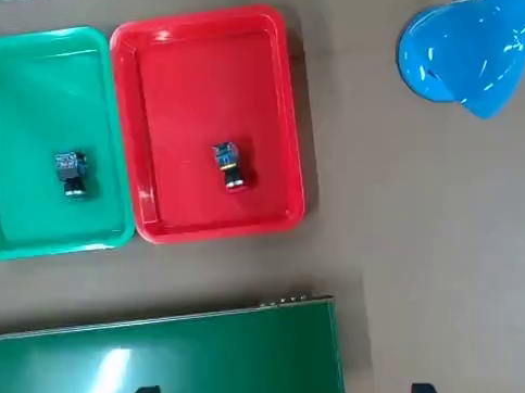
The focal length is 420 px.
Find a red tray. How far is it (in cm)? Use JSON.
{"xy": [204, 77], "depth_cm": 64.9}
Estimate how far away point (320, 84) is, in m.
0.647
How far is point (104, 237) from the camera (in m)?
0.665
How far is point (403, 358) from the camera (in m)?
0.683
